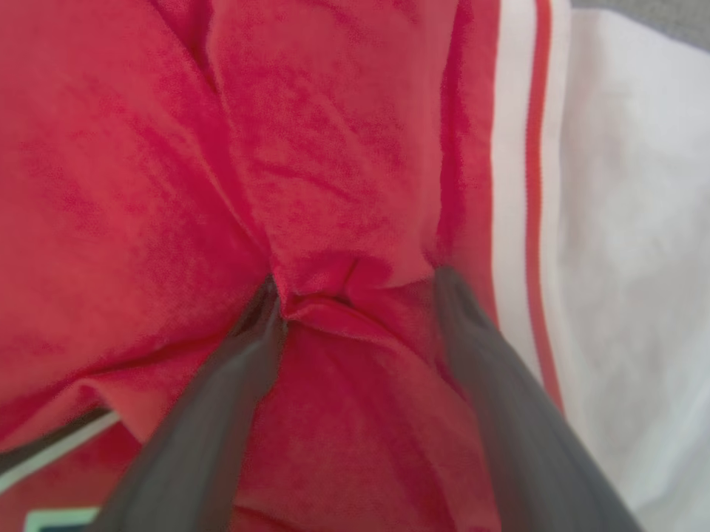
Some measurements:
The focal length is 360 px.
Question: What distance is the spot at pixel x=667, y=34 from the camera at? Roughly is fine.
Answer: 93 millimetres

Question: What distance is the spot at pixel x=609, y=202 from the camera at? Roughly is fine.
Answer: 97 millimetres

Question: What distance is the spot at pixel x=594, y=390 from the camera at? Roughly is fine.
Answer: 100 millimetres

